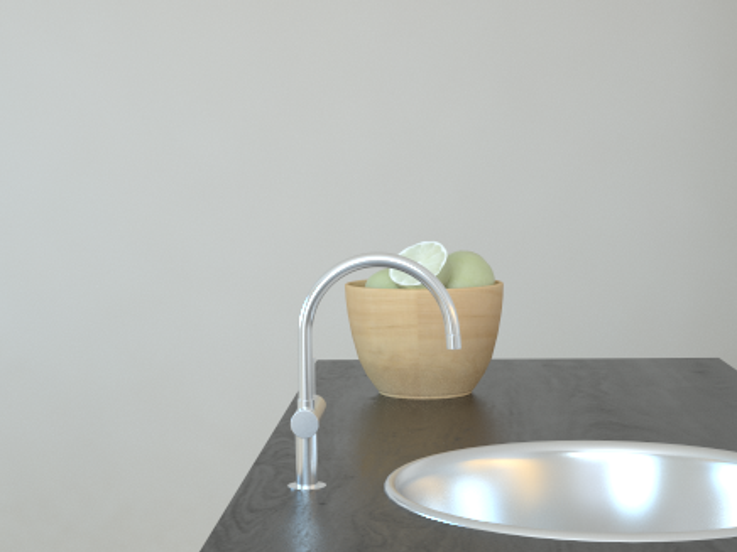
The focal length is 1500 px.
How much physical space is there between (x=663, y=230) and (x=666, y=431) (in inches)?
113

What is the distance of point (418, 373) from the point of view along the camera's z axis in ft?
6.17

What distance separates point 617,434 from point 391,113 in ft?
9.57

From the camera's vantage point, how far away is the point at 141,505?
4.61 metres

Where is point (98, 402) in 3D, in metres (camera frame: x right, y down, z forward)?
(-0.82, 0.38, 4.59)

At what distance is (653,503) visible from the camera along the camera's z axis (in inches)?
61.5

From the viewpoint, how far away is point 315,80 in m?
4.49

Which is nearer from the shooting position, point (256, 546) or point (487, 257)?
point (256, 546)

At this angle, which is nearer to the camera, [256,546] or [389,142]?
[256,546]

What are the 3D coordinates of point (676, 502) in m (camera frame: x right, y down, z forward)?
(0.31, 0.23, 1.55)

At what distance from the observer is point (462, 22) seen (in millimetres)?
4454

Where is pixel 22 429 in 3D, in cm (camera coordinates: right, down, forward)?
(-105, 46, 461)

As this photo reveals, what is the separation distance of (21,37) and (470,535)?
3614mm

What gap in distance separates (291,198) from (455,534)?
3.33m

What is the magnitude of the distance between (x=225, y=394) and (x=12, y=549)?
806 mm

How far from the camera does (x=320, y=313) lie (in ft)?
14.9

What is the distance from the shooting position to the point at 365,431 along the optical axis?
5.54 feet

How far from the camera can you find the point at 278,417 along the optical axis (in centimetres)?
457

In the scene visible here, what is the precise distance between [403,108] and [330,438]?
292cm

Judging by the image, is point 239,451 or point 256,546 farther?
point 239,451

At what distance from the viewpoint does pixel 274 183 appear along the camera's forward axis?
4.52m
